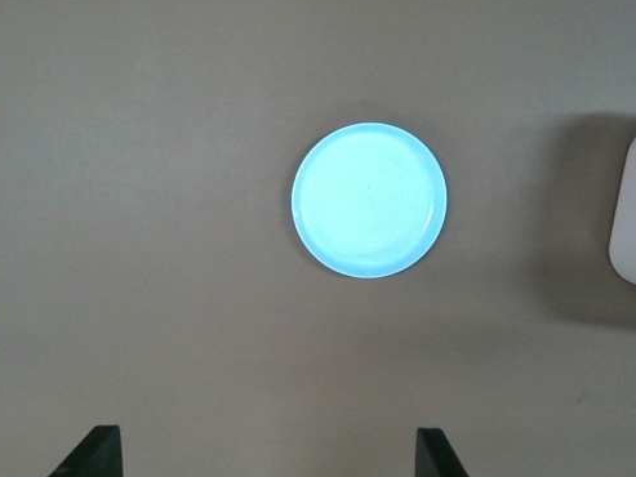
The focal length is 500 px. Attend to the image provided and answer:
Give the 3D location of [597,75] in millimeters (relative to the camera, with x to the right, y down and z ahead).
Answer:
(334, -194, 617)

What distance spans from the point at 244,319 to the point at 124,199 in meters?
0.217

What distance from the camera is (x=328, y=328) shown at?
643 millimetres

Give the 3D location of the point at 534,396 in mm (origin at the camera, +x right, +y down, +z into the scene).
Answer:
(282, 206, 648)

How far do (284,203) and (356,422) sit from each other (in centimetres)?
30.4

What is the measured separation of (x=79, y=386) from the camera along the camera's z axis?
0.652 metres

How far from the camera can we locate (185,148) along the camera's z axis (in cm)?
62.6

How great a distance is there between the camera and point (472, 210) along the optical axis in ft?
2.068

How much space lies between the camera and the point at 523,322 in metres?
0.641

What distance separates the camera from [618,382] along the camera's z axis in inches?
25.43

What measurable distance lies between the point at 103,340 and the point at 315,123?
1.298 ft

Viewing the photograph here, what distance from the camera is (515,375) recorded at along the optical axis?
0.646 metres

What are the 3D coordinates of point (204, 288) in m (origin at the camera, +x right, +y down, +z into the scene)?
(-0.147, 0.065, 0.640)

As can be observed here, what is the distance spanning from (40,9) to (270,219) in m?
0.382

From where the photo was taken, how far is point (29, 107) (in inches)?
24.55

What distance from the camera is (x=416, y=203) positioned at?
621 mm

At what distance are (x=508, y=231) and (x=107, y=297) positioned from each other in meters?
0.521

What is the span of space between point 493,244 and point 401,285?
0.125 meters
